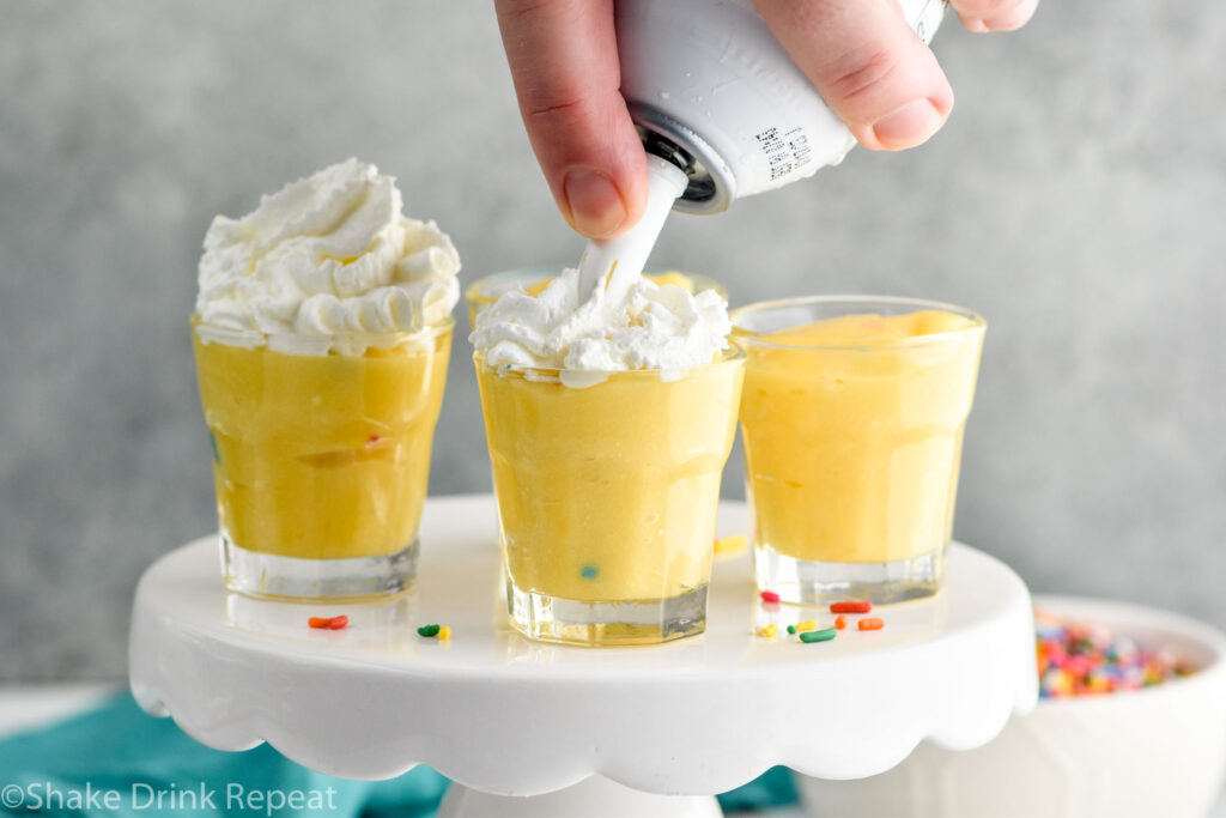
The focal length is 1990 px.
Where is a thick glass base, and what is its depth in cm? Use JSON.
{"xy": [607, 617], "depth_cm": 38.3}
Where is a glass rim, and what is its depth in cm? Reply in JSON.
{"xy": [612, 373], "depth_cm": 36.6}
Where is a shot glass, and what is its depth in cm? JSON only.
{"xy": [855, 441], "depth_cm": 41.2}
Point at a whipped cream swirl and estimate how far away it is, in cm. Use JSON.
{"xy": [323, 267], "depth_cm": 41.2}
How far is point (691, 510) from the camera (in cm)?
38.4
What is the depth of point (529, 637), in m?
0.389
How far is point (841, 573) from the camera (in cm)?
41.7
